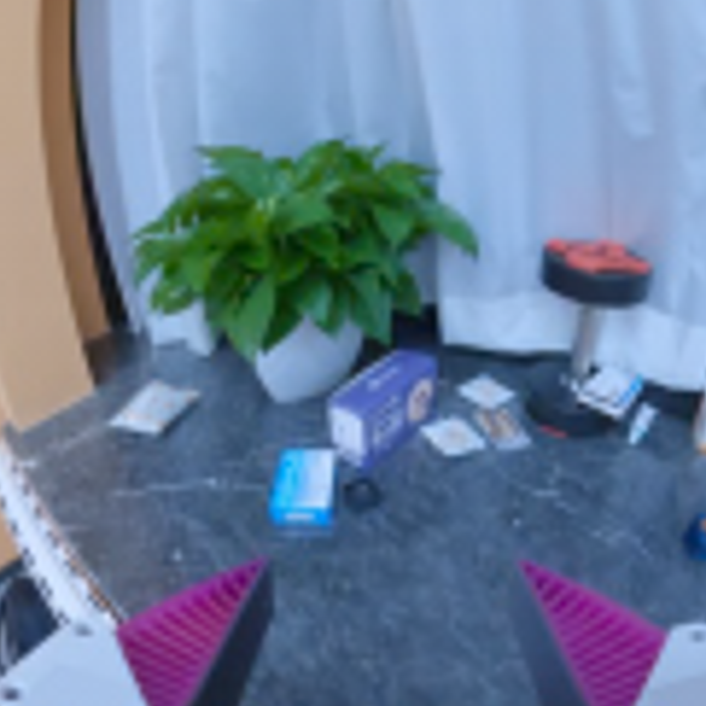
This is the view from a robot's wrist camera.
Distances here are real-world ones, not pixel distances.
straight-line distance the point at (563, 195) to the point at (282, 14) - 21.1 inches
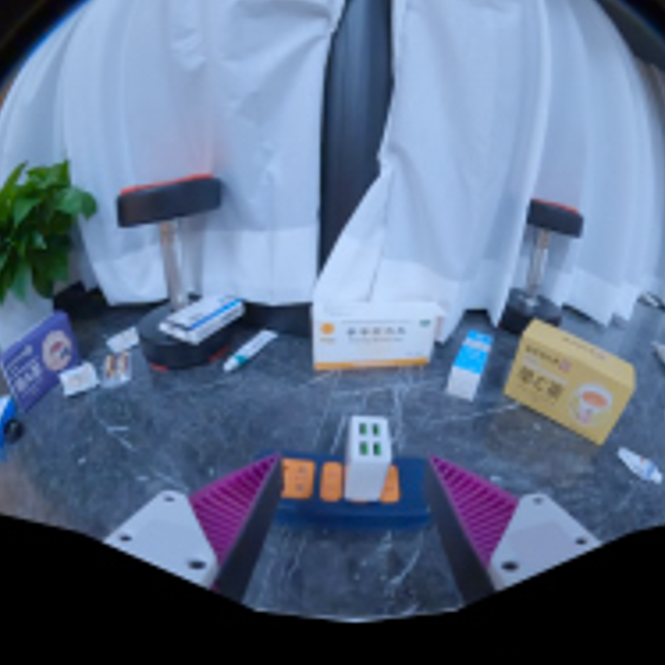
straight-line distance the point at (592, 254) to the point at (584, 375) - 20.1 inches
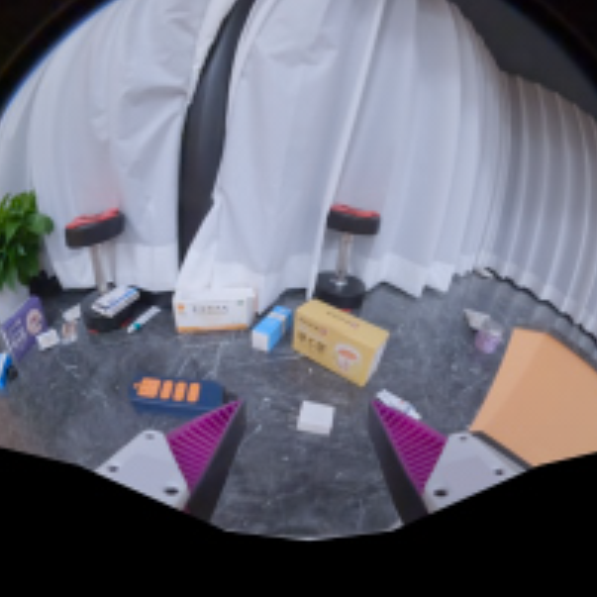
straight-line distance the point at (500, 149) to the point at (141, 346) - 72.6 inches
